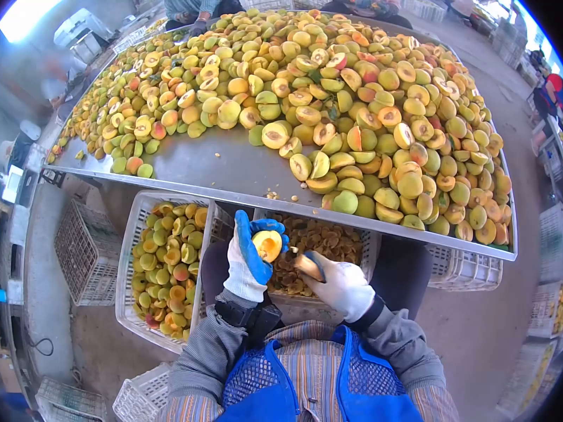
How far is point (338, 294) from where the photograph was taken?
0.31 m

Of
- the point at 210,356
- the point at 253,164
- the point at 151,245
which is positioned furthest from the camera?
the point at 151,245

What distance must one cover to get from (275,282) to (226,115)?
51.0cm

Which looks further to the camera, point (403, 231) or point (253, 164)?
point (253, 164)

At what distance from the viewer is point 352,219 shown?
15.47 inches

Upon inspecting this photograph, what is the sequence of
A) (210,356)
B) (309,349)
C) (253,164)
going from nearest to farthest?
(210,356), (309,349), (253,164)

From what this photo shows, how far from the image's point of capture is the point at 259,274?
33.4 centimetres

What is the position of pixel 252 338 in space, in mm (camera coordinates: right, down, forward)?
(-45, 210, 310)

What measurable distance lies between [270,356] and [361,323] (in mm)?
159

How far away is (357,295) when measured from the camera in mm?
304

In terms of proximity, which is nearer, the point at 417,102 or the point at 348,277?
the point at 348,277

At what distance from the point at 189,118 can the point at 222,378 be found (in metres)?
0.64

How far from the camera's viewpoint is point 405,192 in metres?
0.39

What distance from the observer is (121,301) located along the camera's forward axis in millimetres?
582

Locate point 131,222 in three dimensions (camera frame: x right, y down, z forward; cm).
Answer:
(-55.8, 3.9, 66.8)

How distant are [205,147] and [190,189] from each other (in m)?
0.15

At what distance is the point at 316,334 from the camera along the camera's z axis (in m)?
0.36

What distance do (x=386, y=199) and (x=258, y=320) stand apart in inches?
13.05

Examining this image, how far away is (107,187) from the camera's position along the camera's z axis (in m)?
1.07

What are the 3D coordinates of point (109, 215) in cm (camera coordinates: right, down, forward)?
(-109.8, 1.7, 106.4)

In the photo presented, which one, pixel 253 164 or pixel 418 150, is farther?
pixel 253 164

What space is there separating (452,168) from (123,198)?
4.958 feet

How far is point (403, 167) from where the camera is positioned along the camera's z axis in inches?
15.46
